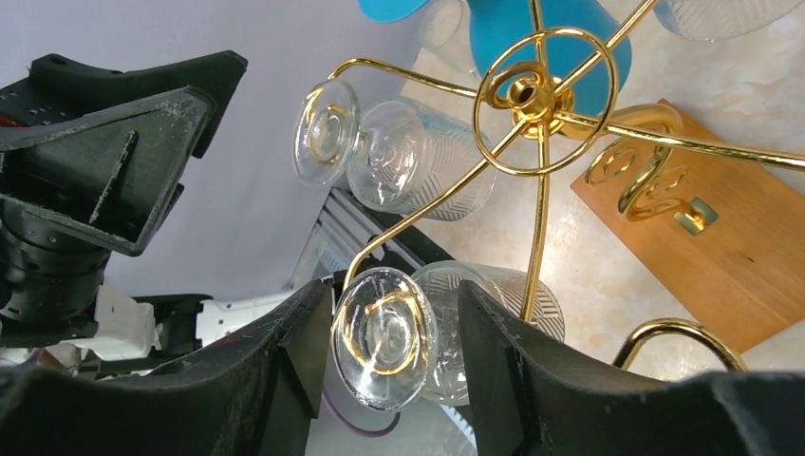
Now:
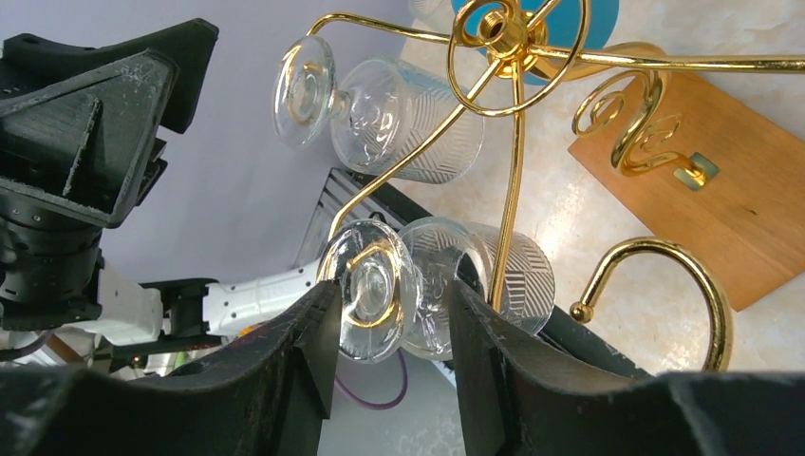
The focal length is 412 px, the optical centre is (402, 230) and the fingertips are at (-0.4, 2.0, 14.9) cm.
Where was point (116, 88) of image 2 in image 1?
[153, 121]
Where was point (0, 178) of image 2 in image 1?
[30, 204]
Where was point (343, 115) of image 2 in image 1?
[361, 154]
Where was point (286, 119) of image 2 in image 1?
[306, 156]
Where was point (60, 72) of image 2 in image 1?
[88, 95]
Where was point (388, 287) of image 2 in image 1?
[407, 336]
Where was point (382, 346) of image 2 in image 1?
[401, 397]
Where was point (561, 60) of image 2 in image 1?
[586, 126]
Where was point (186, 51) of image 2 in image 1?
[213, 81]
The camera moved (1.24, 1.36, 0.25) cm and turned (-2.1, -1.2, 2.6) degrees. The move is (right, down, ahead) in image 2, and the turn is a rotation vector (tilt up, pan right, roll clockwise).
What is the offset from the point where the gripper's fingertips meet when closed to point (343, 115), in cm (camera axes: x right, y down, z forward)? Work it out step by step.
In image 1: (361, 154)
Lens distortion: small
With the camera's turn undone = (361, 154) rotated by (2.1, 1.2, -2.6) degrees = (366, 140)
Shift in y = 140 − 115 = 25 px
Pixels from centre = 140 − 230 = -90 px
Depth = (focal length × move down − pixels from centre × move ahead) ÷ shift = (412 × 1.36 − (-90) × 0.25) ÷ 25 = (560.32 − (-22.5)) ÷ 25 = 582.82 ÷ 25 = 23.3 cm
Right of the camera = (x − centre x) × depth ÷ focal length = (343 − 402) × 23.3 ÷ 412 = -3.3 cm
Down from the camera = (y − centre y) × depth ÷ focal length = (115 − 230) × 23.3 ÷ 412 = -6.5 cm
Offset = (right, down, depth) − fingertips = (-3.3, -6.5, 23.3) − (-0.4, 2.0, 14.9) = (-2.9, -8.5, 8.4) cm
If I closed now, would that point be between the fingertips? no
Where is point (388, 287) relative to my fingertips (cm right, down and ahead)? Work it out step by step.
In image 1: (407, 336)
Lens distortion: small
With the camera's turn undone = (407, 336) rotated by (2.1, 1.2, -2.6) degrees = (420, 320)
Shift in y = 320 − 287 = 33 px
Pixels from centre = 320 − 230 = 90 px
Depth = (focal length × move down − pixels from centre × move ahead) ÷ shift = (412 × 1.36 − 90 × 0.25) ÷ 33 = (560.32 − 22.5) ÷ 33 = 537.82 ÷ 33 = 16.3 cm
Right of the camera = (x − centre x) × depth ÷ focal length = (388 − 402) × 16.3 ÷ 412 = -0.6 cm
Down from the camera = (y − centre y) × depth ÷ focal length = (287 − 230) × 16.3 ÷ 412 = 2.3 cm
Offset = (right, down, depth) − fingertips = (-0.6, 2.3, 16.3) − (-0.4, 2.0, 14.9) = (-0.2, 0.3, 1.4) cm
If I closed now, would that point be between the fingertips? maybe
